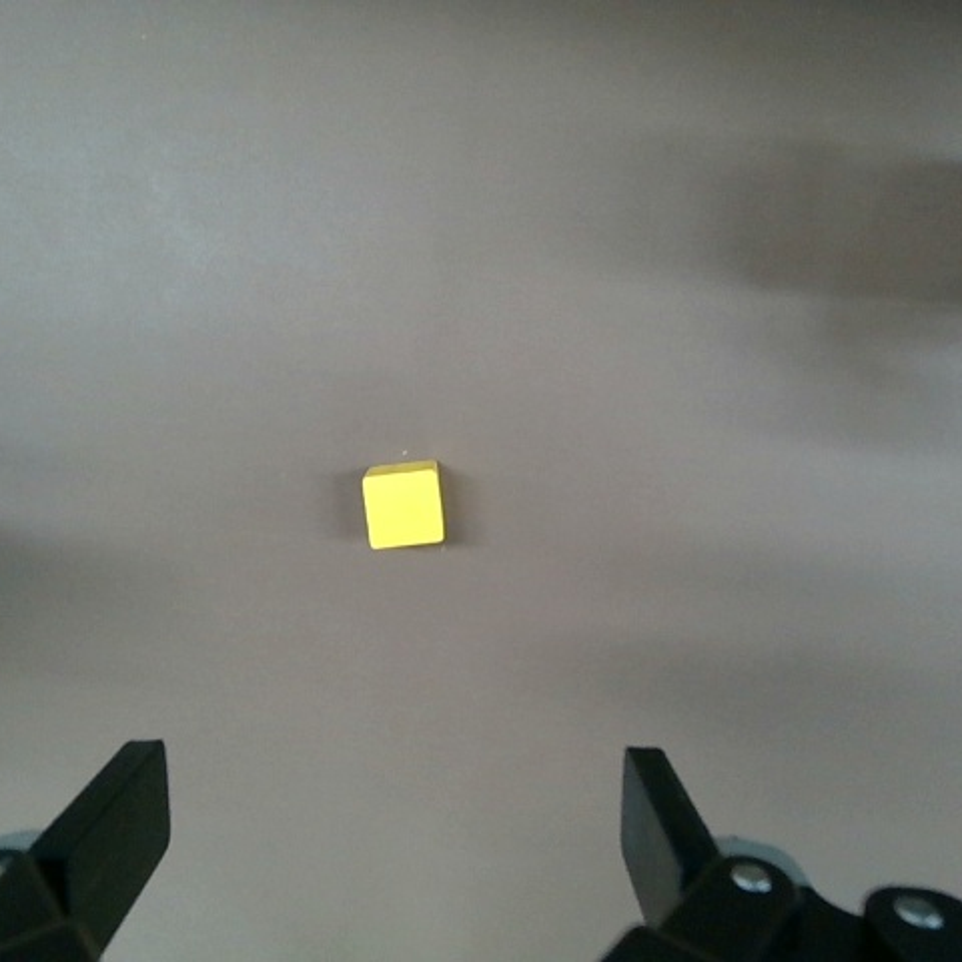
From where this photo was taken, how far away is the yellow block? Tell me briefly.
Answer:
From where the picture was taken, the yellow block is about 0.514 m away.
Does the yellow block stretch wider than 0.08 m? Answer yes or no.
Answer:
No.
